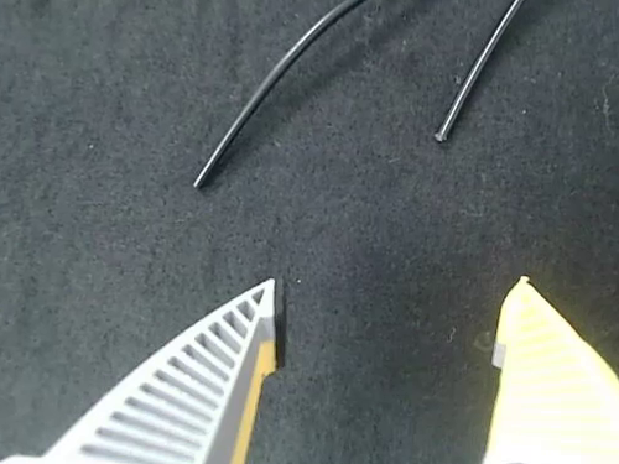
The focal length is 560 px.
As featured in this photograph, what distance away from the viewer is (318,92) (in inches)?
6.72

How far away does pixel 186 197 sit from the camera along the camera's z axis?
0.17 metres

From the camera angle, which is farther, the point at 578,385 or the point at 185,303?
the point at 185,303

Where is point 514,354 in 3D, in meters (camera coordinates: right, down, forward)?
(0.036, 0.021, 0.099)

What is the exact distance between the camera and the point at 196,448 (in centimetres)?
8.3

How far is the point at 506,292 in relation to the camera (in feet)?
0.54

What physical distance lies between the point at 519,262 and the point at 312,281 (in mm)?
60

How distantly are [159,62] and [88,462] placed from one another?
128 mm

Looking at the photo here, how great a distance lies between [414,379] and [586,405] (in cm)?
7.7

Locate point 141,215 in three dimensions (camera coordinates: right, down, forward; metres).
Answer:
(-0.050, -0.005, 0.168)

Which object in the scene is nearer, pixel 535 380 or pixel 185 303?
pixel 535 380

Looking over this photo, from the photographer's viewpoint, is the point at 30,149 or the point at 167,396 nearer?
the point at 167,396

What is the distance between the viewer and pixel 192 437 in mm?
85

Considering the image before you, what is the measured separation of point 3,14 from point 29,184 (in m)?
0.06

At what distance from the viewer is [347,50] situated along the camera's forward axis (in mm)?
172

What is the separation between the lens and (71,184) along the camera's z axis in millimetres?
170

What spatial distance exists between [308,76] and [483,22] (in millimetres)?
56

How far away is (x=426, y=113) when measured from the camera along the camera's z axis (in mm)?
169

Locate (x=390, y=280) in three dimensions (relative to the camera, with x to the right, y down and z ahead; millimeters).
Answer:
(24, 14, 165)

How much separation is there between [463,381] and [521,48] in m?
0.10

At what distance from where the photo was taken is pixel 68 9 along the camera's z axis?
0.18 m
